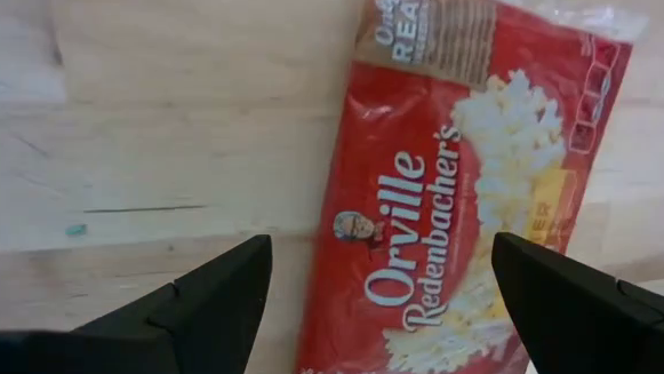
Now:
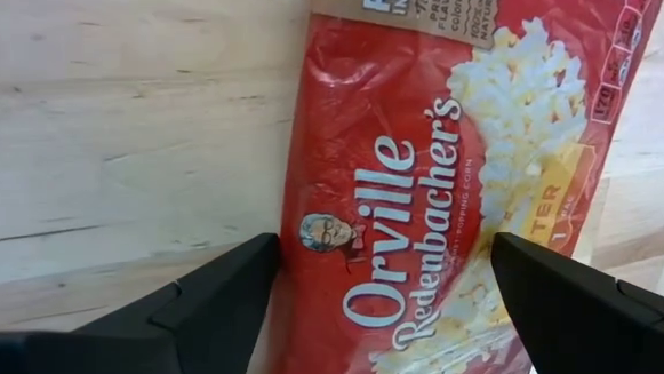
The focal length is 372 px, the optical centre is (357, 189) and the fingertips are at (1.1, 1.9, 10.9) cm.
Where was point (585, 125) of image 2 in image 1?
[565, 153]
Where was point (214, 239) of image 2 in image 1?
[281, 224]
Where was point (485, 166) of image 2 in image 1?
[480, 179]
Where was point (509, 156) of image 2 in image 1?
[499, 172]
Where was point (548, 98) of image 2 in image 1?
[530, 130]
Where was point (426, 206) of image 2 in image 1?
[432, 208]
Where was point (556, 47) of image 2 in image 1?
[536, 91]
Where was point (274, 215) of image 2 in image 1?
[318, 210]
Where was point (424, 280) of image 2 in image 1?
[430, 269]
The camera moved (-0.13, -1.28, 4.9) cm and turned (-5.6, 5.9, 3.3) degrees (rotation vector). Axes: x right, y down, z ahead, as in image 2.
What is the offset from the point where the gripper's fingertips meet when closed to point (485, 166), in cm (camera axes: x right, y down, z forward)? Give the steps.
In image 1: (480, 179)
Lens distortion: small
Without the rotation = (480, 179) rotated by (5.6, -5.9, -3.3) degrees = (438, 137)
Disparity in x = 438 - 485 = -47 px
Pixels from centre = 438 - 357 = 81 px
Depth = (focal length × move right - pixels from centre × move ahead) / disparity = (372 × (-0.13) - 81 × 4.9) / (-47) = (-48.36 - 396.9) / (-47) = -445.26 / (-47) = 9.5 cm
Right of the camera = (x - centre x) × depth / focal length = (485 - 357) × 9.5 / 372 = 3.3 cm
Down from the camera = (y - centre y) × depth / focal length = (166 - 189) × 9.5 / 372 = -0.6 cm
From the fingertips = (right, down, depth) - fingertips = (3.3, -0.6, 9.5) - (1.1, 1.9, 10.9) = (2.2, -2.5, -1.4) cm
Would the fingertips close on that exact spot? no
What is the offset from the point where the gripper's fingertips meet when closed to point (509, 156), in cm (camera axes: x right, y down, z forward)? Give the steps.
In image 1: (499, 172)
Lens distortion: small
Without the rotation = (499, 172) rotated by (5.6, -5.9, -3.3) degrees = (456, 130)
Disparity in x = 456 - 509 = -53 px
Pixels from centre = 456 - 357 = 99 px
Depth = (focal length × move right - pixels from centre × move ahead) / disparity = (372 × (-0.13) - 99 × 4.9) / (-53) = (-48.36 - 485.1) / (-53) = -533.46 / (-53) = 10.1 cm
Right of the camera = (x - centre x) × depth / focal length = (509 - 357) × 10.1 / 372 = 4.1 cm
Down from the camera = (y - centre y) × depth / focal length = (156 - 189) × 10.1 / 372 = -0.9 cm
From the fingertips = (right, down, depth) - fingertips = (4.1, -0.9, 10.1) - (1.1, 1.9, 10.9) = (3.0, -2.8, -0.8) cm
Would the fingertips close on that exact spot? no
